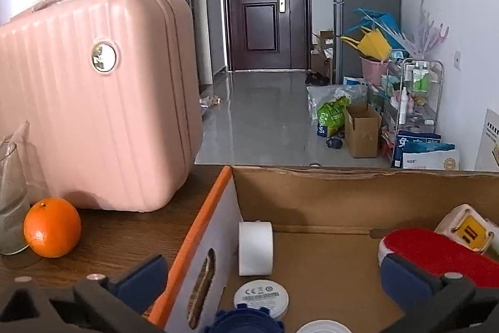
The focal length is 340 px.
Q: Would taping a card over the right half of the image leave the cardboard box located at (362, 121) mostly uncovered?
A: No
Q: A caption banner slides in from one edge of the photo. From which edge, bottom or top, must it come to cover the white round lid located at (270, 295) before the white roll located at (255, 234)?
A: Bottom
